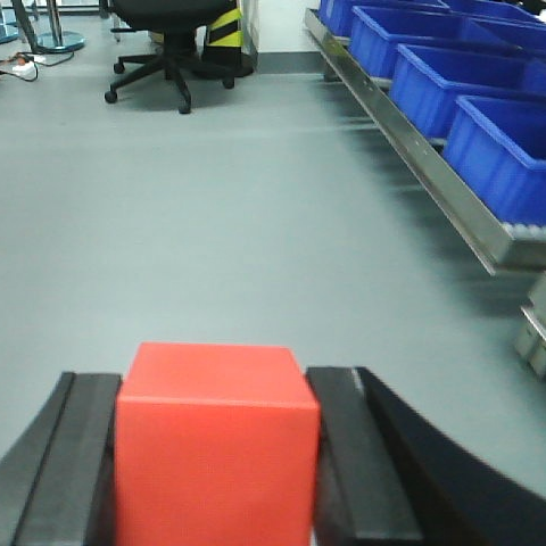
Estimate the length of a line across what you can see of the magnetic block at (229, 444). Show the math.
Physical size ≈ 3.4 cm
Edge pixels: (115, 444), (316, 444)
Size in pixels = 316 - 115 = 201 px
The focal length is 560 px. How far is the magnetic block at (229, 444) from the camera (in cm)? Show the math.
Depth = focal length · physical size / size in pixels = 560 · 3.4 / 201 = 9.5 cm
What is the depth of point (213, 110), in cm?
260.5
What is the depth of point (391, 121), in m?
1.734
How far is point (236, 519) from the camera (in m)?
0.097
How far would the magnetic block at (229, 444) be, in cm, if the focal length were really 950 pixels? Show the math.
Depth = focal length · physical size / size in pixels = 950 · 3.4 / 201 = 16.1 cm
